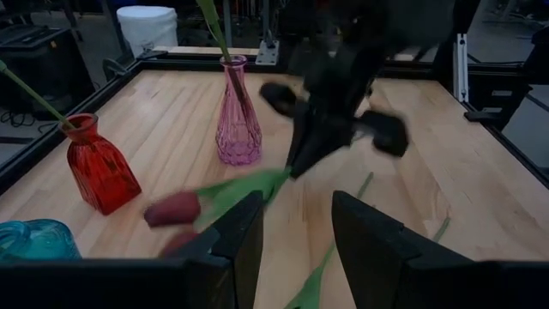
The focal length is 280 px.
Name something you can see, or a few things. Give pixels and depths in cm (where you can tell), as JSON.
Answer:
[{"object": "dark red tulip", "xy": [171, 209]}, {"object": "wooden bench", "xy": [446, 172], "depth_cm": 40.4}]

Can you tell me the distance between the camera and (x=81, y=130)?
0.952 feet

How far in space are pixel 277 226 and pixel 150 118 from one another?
331 mm

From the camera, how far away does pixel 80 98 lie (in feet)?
7.03

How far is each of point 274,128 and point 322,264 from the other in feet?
0.86

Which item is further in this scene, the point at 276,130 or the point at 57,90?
the point at 57,90

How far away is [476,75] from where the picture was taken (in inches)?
25.64

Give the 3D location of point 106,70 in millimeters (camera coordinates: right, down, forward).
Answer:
(-386, -196, 628)

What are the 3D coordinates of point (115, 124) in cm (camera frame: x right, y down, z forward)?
(-28.6, -5.8, 49.1)

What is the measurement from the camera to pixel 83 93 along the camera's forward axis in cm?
218.1

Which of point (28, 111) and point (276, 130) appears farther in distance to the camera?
point (28, 111)

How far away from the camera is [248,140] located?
398 mm

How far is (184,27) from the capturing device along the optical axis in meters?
3.21

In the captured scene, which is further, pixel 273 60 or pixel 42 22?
pixel 42 22

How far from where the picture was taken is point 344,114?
294 mm

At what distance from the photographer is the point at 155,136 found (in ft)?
1.52

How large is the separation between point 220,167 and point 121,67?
406 mm

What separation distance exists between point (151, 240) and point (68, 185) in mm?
164
